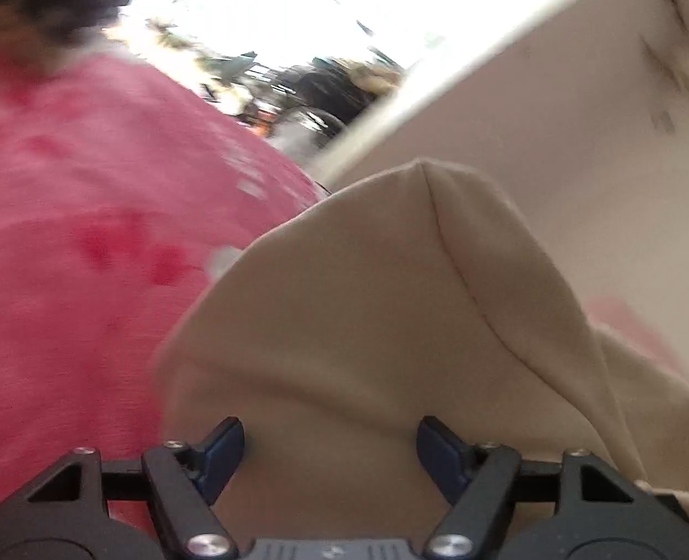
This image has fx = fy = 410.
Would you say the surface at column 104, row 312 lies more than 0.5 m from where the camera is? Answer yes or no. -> No.
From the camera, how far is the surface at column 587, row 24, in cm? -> Roughly 142.3 cm.
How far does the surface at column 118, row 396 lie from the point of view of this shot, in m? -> Roughly 0.204 m.
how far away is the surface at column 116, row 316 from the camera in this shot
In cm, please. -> Roughly 23.9 cm.
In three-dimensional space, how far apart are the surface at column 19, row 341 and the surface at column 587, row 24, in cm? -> Roughly 223.0 cm.
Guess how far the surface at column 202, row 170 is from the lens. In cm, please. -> Roughly 48.1 cm.
